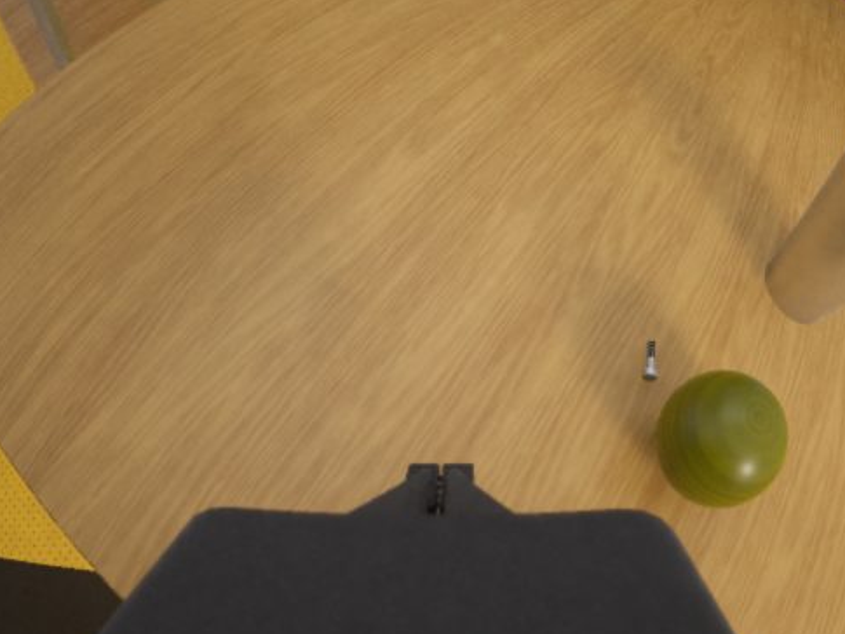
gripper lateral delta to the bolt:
9 cm right
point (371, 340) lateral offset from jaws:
3 cm left
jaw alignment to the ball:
10 cm right, 1 cm up
